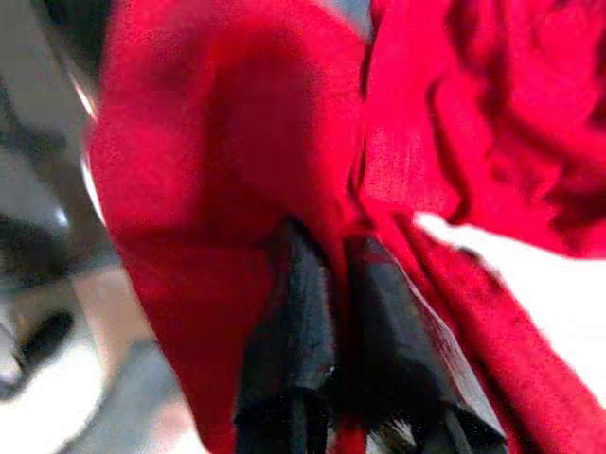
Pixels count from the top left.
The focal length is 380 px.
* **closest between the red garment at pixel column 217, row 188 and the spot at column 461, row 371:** the spot at column 461, row 371
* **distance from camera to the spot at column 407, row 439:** 6.1cm
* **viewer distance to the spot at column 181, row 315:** 9.9cm
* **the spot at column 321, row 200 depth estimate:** 8.0cm
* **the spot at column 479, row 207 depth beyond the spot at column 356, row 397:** 7.0cm
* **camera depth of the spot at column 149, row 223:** 10.4cm
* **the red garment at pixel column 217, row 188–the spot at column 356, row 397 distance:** 6.1cm
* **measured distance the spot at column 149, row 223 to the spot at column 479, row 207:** 10.8cm
